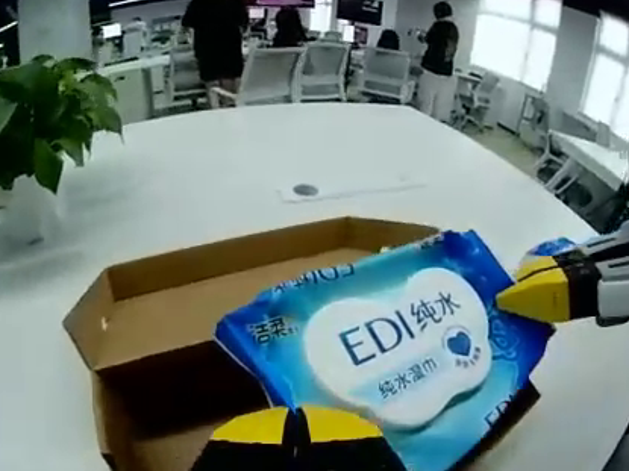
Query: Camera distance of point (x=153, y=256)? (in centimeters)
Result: approx. 31.2 centimeters
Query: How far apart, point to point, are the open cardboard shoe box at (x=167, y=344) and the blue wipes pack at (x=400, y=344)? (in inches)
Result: approx. 6.2 inches
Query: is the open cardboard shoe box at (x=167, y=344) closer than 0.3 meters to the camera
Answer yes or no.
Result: yes
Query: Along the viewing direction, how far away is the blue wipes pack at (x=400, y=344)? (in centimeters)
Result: approx. 13.4 centimeters
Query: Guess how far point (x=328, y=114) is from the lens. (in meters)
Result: approx. 0.945 meters
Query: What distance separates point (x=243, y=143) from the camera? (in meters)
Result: approx. 0.705 meters
